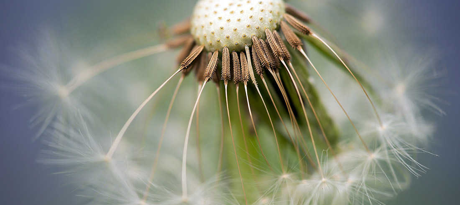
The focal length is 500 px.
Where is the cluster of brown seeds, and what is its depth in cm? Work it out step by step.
Position in the image: (238, 60)
Endpoints: (183, 69), (309, 33)
Span in the image = √((309 − 183)² + (69 − 33)²) = 131 px
Physical span ≈ 1.2 cm
Distance = focal length × physical span ÷ span in the image = 500 × 1.2 ÷ 131 = 4.6 cm
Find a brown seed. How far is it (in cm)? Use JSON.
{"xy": [226, 66], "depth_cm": 4.7}
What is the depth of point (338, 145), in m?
0.058
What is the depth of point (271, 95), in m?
0.052
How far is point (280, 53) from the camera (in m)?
0.047
